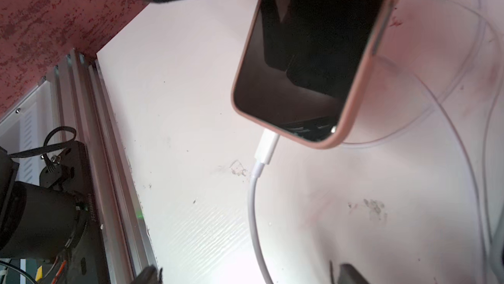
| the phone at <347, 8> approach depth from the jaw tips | 6 centimeters. |
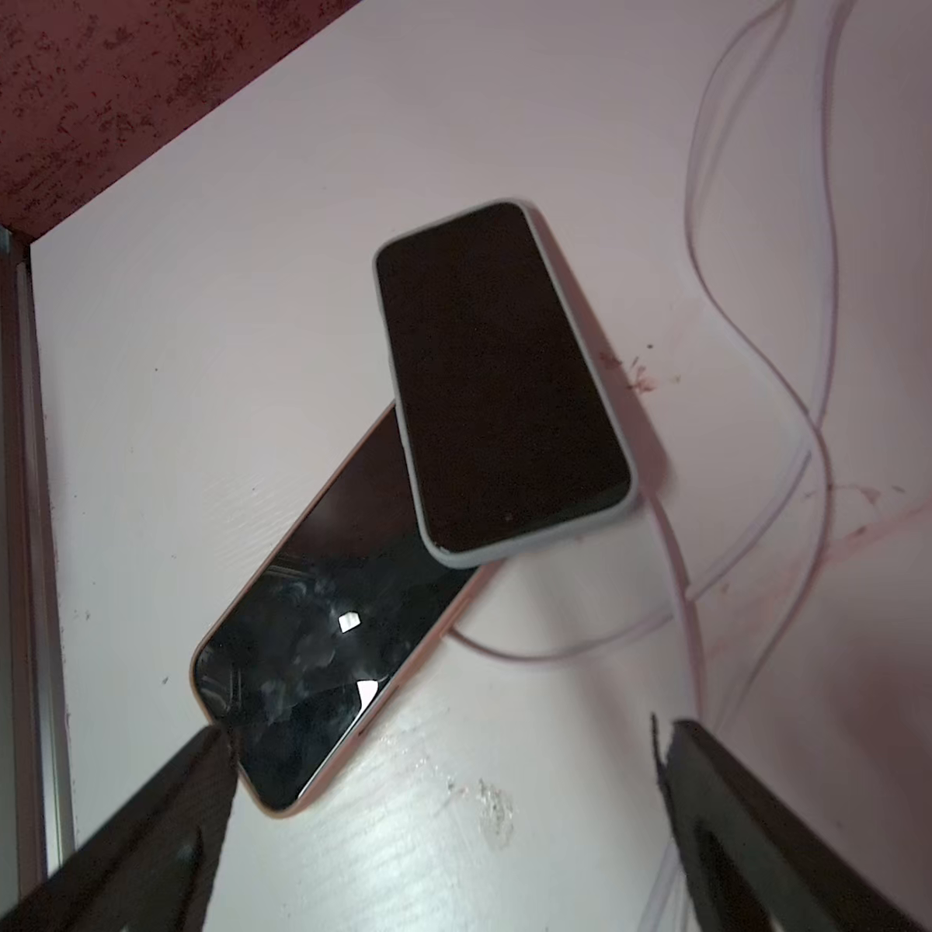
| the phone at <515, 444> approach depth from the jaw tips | 11 centimeters. |
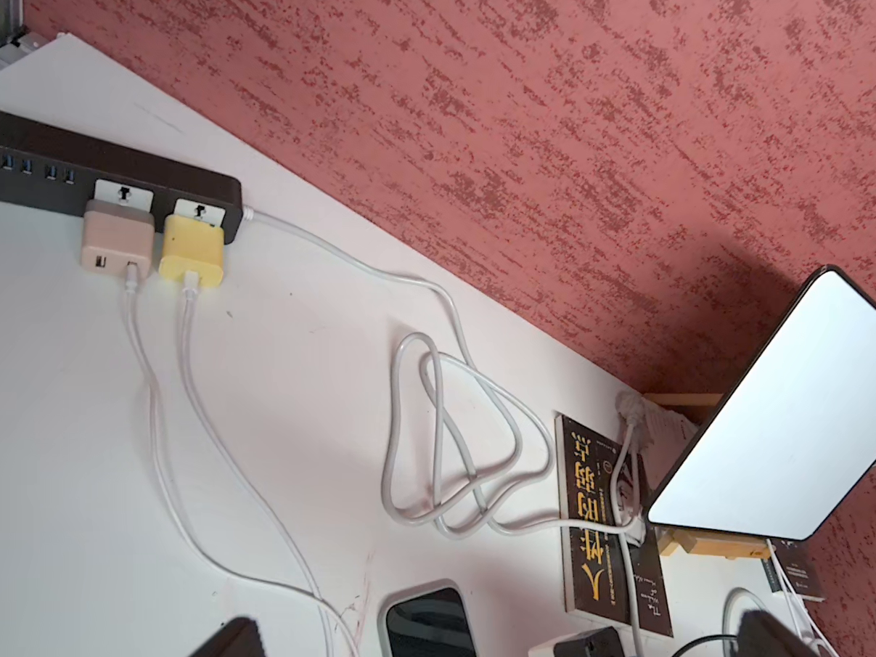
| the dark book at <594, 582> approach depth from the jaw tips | 28 centimeters. |
